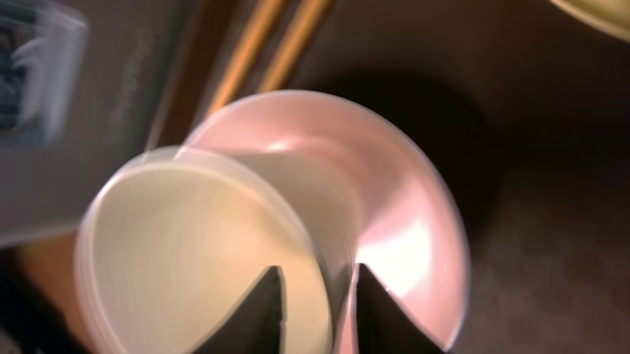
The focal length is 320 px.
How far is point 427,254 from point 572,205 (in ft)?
0.190

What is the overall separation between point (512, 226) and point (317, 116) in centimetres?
9.5

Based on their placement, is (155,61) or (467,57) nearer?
(467,57)

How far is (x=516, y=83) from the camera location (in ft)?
0.407

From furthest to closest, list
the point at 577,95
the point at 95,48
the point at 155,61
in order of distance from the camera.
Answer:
the point at 155,61 → the point at 95,48 → the point at 577,95

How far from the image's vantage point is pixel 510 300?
0.445ft

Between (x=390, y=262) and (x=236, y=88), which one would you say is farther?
(x=236, y=88)

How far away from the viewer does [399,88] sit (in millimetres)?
140

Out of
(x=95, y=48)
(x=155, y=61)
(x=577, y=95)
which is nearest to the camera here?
(x=577, y=95)

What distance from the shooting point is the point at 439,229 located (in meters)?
0.139

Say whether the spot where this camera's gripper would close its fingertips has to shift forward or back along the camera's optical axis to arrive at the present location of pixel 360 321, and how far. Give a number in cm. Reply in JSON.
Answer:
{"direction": "back", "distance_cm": 2.5}

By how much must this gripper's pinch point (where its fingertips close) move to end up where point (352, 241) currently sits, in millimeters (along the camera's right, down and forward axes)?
(19, -4, 54)

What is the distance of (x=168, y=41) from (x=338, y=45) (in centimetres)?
8.9

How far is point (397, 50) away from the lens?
13.9cm

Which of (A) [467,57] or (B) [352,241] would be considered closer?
(A) [467,57]

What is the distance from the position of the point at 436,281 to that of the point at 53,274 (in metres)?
0.297

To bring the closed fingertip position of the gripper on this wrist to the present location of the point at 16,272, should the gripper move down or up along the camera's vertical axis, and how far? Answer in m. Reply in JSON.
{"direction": "down", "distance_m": 0.051}

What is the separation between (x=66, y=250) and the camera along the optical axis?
0.251m

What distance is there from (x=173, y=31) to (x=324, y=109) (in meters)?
0.091

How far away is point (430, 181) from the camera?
0.460 feet

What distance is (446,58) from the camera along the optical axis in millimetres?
132

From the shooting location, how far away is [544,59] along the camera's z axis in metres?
0.120

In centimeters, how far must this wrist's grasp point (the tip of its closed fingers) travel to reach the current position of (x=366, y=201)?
6.4

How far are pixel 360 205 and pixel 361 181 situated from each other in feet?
0.037

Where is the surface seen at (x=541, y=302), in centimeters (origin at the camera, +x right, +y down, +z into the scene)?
(9.6, 5.3, 13.1)

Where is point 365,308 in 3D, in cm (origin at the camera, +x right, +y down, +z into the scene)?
(1.2, 2.9, 7.1)

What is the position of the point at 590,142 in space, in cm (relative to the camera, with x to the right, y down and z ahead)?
(10.4, -1.3, 11.8)
